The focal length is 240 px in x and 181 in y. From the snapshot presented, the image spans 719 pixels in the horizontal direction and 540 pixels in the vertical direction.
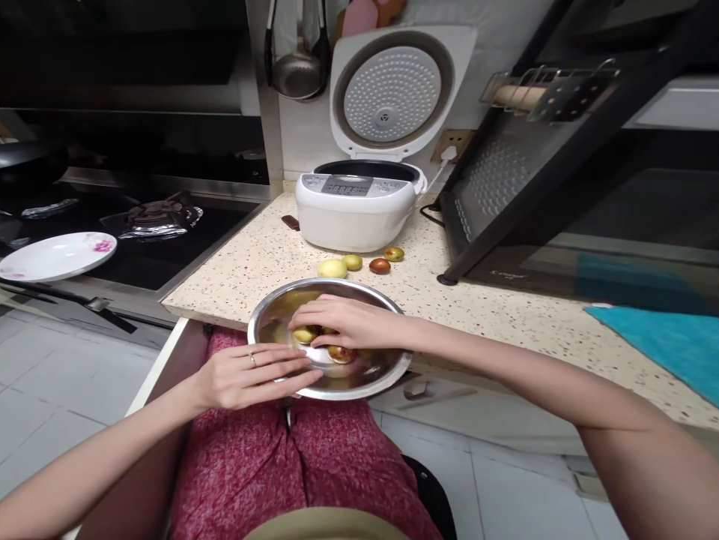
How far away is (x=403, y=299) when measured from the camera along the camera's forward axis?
0.430m

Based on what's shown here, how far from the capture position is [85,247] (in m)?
0.384

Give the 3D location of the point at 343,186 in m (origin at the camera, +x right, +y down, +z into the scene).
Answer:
(-0.028, -0.179, 0.384)

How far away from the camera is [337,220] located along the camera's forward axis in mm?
412

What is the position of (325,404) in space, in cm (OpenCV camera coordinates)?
(-6.4, 32.5, 43.0)

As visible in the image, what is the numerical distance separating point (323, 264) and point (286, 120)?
1.785 feet

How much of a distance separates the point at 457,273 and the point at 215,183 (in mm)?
844

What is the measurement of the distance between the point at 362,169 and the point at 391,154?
105mm

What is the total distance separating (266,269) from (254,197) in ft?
1.741

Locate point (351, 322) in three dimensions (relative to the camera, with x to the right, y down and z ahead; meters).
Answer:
(-0.011, 0.076, 0.262)

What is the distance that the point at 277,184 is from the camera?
0.650 meters

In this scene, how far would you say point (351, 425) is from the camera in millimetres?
417

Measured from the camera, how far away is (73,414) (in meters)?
0.716

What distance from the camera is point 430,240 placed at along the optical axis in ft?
1.972

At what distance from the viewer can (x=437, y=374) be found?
36.0 cm

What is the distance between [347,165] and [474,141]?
11.75 inches

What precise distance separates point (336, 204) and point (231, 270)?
25.3 cm

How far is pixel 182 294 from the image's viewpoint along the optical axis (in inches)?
13.72
